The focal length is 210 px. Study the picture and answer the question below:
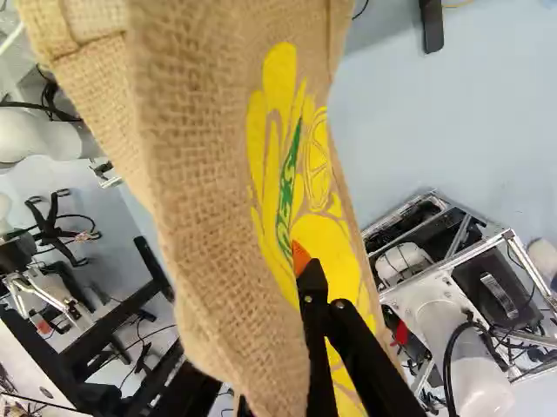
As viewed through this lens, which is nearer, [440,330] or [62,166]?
[440,330]

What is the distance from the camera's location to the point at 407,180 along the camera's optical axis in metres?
1.026

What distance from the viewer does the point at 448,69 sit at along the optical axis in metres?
0.841

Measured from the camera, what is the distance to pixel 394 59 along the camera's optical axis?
34.35 inches

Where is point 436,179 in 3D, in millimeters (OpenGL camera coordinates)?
(725, 181, -995)

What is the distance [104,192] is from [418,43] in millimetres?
2060

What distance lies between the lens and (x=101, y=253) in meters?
1.716

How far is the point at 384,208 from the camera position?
3.594 ft

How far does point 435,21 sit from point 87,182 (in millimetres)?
2227

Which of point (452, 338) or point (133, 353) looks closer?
point (452, 338)

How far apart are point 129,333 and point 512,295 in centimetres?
271.1

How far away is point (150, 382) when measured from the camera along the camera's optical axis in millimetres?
1606

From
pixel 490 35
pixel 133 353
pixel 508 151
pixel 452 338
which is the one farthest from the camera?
pixel 133 353

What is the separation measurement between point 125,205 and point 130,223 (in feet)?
0.465

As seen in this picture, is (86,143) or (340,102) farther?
(340,102)

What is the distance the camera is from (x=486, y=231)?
1.810 feet

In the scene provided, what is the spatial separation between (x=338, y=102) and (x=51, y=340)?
3.449 metres

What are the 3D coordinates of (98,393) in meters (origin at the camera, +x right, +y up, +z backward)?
(-1.027, -0.974, -1.091)

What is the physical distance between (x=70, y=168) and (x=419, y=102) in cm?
227.6

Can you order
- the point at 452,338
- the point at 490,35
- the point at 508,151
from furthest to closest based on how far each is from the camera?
the point at 508,151 > the point at 490,35 > the point at 452,338

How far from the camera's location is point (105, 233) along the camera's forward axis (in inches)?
64.37

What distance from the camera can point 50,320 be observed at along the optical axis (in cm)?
200.8

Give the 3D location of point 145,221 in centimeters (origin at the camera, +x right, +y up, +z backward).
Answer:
(-101.0, -3.0, -149.5)
